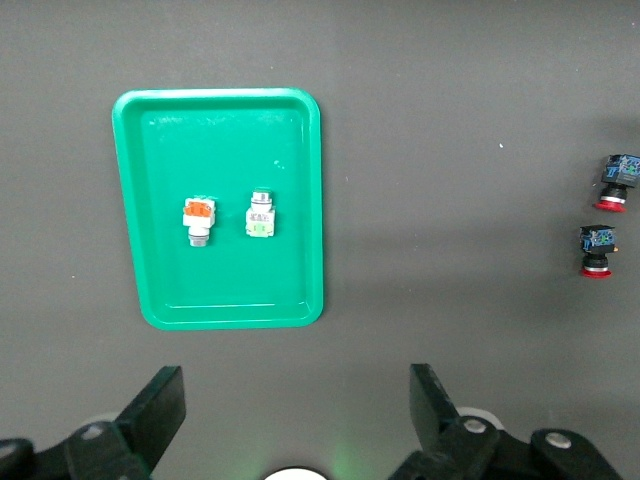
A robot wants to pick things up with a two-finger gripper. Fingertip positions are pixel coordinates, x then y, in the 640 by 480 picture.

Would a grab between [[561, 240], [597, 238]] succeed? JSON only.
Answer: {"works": false, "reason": "finger_hits_object"}

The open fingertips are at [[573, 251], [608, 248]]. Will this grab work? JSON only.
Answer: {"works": true}

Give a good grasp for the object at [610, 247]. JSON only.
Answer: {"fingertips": [[566, 241], [619, 235]]}

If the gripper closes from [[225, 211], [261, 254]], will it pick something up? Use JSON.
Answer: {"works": false, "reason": "slips"}

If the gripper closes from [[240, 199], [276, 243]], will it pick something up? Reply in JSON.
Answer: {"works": true}

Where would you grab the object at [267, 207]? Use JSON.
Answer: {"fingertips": [[241, 210], [282, 212]]}

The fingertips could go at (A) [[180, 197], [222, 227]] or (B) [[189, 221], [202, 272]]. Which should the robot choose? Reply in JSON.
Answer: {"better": "A", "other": "finger_hits_object"}

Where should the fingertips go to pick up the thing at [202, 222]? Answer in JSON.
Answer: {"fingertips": [[181, 219], [223, 221]]}

